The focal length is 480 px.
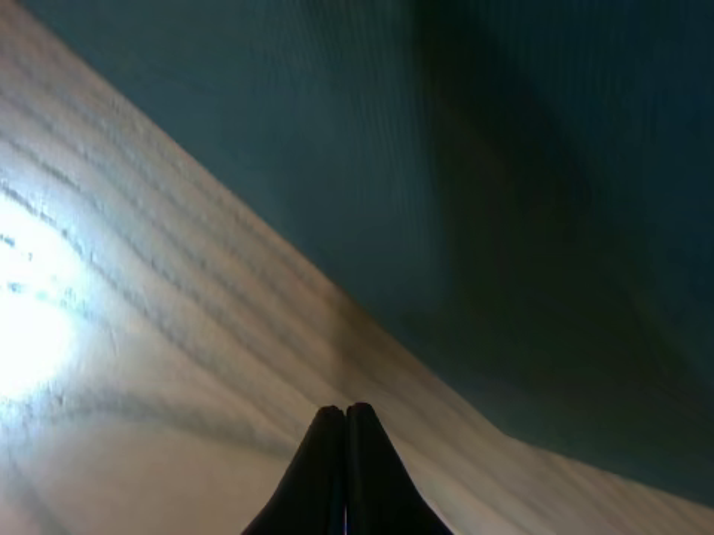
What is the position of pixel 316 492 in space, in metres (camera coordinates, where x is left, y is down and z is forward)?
(0.005, 0.029, 0.061)

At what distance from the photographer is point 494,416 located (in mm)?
157

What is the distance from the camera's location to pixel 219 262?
133mm

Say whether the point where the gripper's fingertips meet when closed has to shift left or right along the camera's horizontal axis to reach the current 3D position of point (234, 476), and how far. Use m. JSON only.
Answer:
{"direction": "left", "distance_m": 0.034}

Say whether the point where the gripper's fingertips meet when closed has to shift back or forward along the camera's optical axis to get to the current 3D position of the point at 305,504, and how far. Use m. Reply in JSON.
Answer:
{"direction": "back", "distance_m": 0.036}

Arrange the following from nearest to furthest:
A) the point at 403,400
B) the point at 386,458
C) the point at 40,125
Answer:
the point at 386,458 → the point at 40,125 → the point at 403,400

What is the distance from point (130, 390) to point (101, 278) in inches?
1.32

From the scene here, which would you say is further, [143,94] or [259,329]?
[259,329]

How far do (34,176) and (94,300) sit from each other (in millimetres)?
35

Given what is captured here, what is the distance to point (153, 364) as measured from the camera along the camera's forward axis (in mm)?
136

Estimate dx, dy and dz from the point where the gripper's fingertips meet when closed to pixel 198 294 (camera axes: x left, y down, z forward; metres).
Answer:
(0.040, -0.027, 0.039)

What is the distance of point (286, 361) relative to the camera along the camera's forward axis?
144 millimetres

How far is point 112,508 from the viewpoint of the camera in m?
0.14

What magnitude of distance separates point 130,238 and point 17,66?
0.05 meters

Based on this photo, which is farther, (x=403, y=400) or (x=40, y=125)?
(x=403, y=400)

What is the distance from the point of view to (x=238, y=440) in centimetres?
14.6

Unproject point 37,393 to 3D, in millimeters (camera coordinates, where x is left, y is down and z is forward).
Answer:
(89, 35, 131)

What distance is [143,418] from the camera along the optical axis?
13.9 cm

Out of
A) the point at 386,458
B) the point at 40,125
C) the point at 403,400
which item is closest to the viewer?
the point at 386,458

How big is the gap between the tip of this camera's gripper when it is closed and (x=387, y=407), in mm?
61

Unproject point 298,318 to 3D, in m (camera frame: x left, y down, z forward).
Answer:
(0.017, 0.015, 0.141)

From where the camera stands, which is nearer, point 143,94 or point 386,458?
point 386,458

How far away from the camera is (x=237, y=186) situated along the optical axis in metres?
0.13

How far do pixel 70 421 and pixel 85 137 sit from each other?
0.262ft

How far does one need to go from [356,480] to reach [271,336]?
8.0 cm

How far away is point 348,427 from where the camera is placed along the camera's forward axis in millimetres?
81

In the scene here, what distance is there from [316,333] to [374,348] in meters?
0.02
